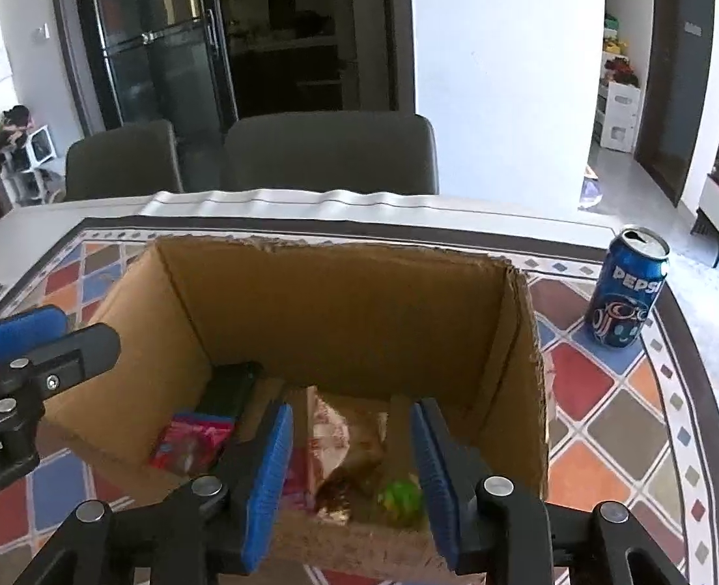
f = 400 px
Taking depth into account, the open cardboard box located at [346, 302] and the Pepsi can located at [628, 290] are 249 millimetres apart.
The distance from the camera to the Pepsi can located at [628, 290] is 297 millimetres.
Seen from the camera, the green lollipop located at [401, 499] lies at a depth of 233 millimetres.
From the camera's viewpoint, the farther of point [343, 121] and the open cardboard box located at [346, 302] is point [343, 121].
Measured point to point, the green lollipop located at [401, 499] and point [279, 139] are 587 millimetres apart.
Relative to point [602, 488], point [279, 139] is further back by 400 millimetres.
